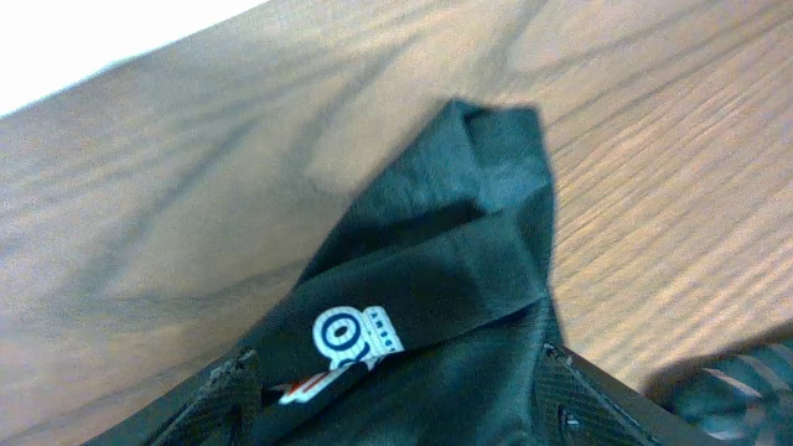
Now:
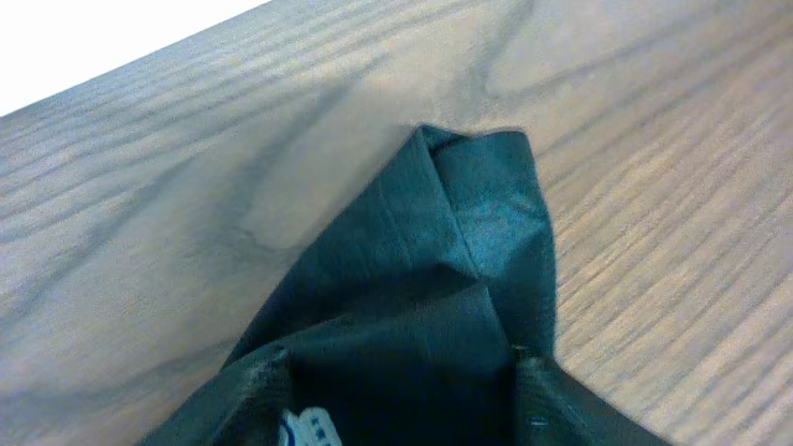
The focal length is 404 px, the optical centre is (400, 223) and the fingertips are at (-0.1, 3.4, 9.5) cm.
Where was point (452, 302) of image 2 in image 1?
[484, 232]
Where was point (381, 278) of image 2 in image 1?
[420, 218]
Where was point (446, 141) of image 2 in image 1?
[473, 114]
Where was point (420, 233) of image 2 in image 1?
[454, 183]
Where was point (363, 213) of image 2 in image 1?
[407, 168]
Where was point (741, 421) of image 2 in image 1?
[682, 333]
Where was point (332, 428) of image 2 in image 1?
[387, 319]
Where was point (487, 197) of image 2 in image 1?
[506, 159]
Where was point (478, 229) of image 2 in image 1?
[499, 182]
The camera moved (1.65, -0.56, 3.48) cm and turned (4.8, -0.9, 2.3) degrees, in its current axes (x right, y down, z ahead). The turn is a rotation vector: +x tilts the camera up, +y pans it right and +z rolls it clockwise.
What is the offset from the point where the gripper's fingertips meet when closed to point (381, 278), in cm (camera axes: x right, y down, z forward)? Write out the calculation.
In image 1: (420, 218)
Lens distortion: small
With the camera's turn undone = (420, 218) rotated by (-4.8, 0.9, -2.3) degrees = (427, 251)
Shift in x = 427 - 381 = 46 px
Pixels from centre = 427 - 400 = 27 px
Depth = (focal length · move right - pixels from centre · move ahead) / shift = (404 · 1.65 - 27 · 3.48) / 46 = (666.6 - 93.96) / 46 = 572.64 / 46 = 12.4 cm
Right of the camera = (x - centre x) · depth / focal length = (381 - 400) · 12.4 / 404 = -0.6 cm
Down from the camera = (y - centre y) · depth / focal length = (278 - 223) · 12.4 / 404 = 1.7 cm
Offset = (right, down, depth) - fingertips = (-0.6, 1.7, 12.4) - (-0.1, 3.4, 9.5) = (-0.5, -1.7, 2.9) cm
Between the fingers? no
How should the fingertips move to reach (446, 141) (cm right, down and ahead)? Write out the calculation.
In image 1: (473, 114)
Lens distortion: small
With the camera's turn undone = (473, 114) rotated by (-4.8, 0.9, -2.3) degrees = (474, 146)
Shift in x = 474 - 446 = 28 px
Pixels from centre = 474 - 400 = 74 px
Depth = (focal length · move right - pixels from centre · move ahead) / shift = (404 · 1.65 - 74 · 3.48) / 28 = (666.6 - 257.52) / 28 = 409.08 / 28 = 14.6 cm
Right of the camera = (x - centre x) · depth / focal length = (446 - 400) · 14.6 / 404 = 1.7 cm
Down from the camera = (y - centre y) · depth / focal length = (141 - 223) · 14.6 / 404 = -3.0 cm
Offset = (right, down, depth) - fingertips = (1.7, -3.0, 14.6) - (-0.1, 3.4, 9.5) = (1.8, -6.4, 5.1) cm
Between the fingers? no
